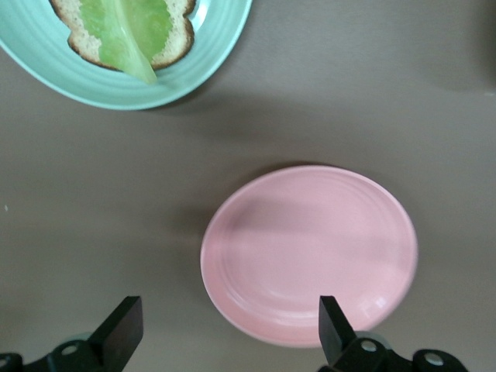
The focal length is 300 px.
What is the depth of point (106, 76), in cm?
23.7
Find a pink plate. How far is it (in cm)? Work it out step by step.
Position in the image: (308, 232)
Edge pixels: (205, 287), (411, 222)
Apparent size = sqrt((411 - 205)^2 + (287 - 222)^2) = 216 px
Real size: about 19.7 cm
Depth = focal length * real size / apparent size = 300 * 19.7 / 216 = 27.4 cm
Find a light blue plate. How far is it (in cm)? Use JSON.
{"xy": [33, 34], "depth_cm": 22.3}
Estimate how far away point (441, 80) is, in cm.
24.4
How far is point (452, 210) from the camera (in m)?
0.285
